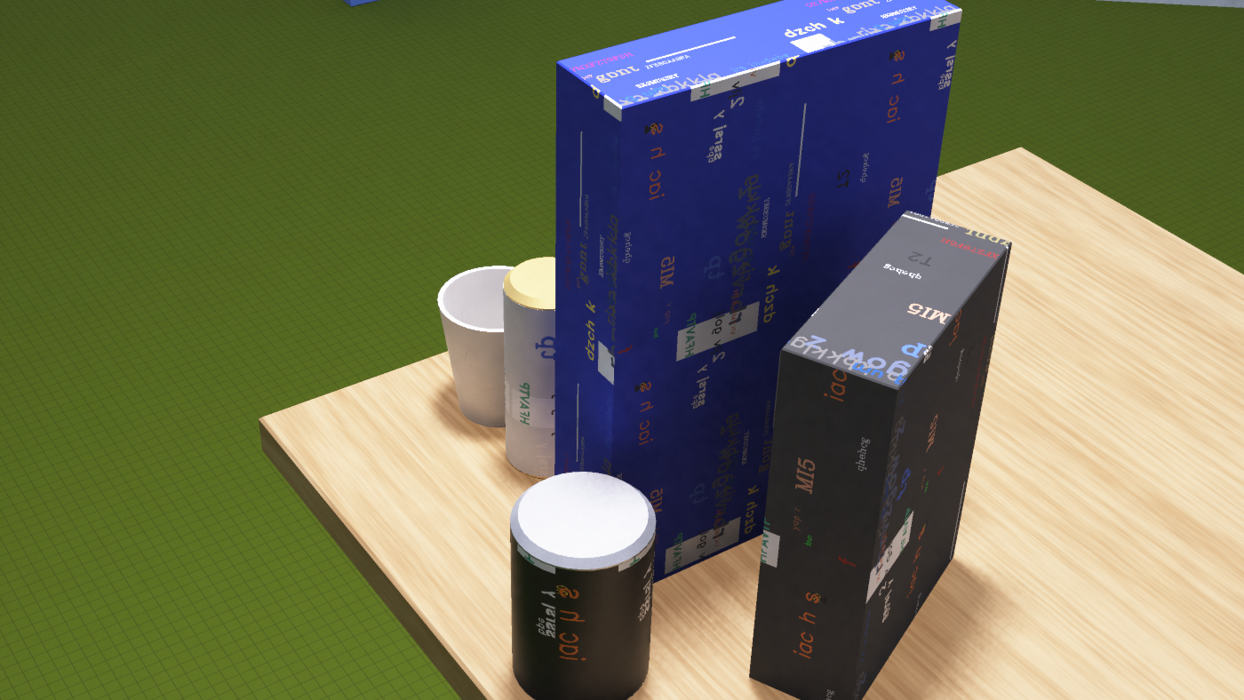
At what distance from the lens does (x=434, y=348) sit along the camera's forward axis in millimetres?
2787

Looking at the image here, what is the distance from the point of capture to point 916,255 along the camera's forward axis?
0.865 meters

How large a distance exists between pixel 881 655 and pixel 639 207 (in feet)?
0.935

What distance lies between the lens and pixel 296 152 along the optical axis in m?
3.306

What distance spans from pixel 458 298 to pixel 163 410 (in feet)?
5.453

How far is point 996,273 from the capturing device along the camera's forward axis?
870 mm

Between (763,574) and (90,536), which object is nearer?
(763,574)

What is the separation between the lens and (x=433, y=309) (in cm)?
287.9

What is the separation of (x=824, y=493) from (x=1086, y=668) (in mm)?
217

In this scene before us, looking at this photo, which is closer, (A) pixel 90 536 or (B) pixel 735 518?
(B) pixel 735 518

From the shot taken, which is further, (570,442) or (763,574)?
(570,442)

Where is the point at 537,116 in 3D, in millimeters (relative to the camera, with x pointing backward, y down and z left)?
(-3450, -471, 171)

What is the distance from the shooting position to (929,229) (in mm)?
886

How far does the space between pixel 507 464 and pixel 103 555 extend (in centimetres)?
146.9

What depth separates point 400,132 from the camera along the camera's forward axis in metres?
3.381

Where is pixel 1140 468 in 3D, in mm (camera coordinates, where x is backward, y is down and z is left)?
(-1078, 75, -328)

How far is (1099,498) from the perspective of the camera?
105.3 cm
